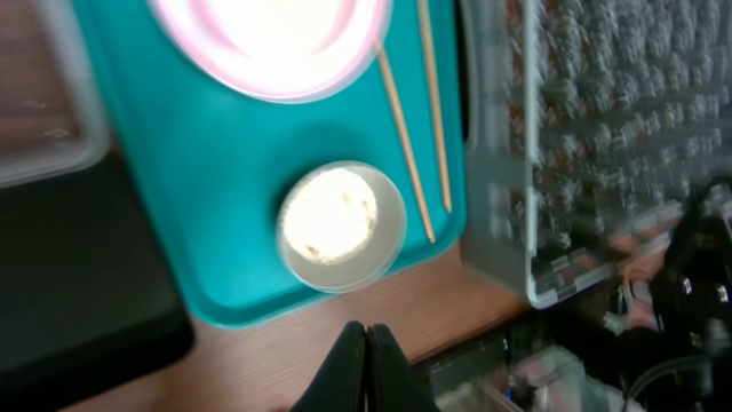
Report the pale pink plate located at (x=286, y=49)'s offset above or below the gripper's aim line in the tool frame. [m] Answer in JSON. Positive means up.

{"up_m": 0.054}

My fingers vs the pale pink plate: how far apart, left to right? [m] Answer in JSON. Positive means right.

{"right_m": -0.067}

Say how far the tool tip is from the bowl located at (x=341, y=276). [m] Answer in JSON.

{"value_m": 0.267}

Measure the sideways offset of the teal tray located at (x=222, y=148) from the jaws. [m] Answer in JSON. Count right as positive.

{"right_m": -0.123}

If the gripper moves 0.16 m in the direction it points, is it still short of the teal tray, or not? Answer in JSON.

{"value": true}

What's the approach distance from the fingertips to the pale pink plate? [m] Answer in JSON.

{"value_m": 0.266}

